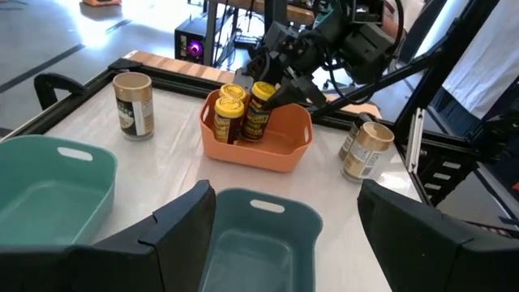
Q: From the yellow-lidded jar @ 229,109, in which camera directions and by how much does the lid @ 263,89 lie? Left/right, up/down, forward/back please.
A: right: 5.6 centimeters, up: 4.2 centimeters, forward: 4.4 centimeters
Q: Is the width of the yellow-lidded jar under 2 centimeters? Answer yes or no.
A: no
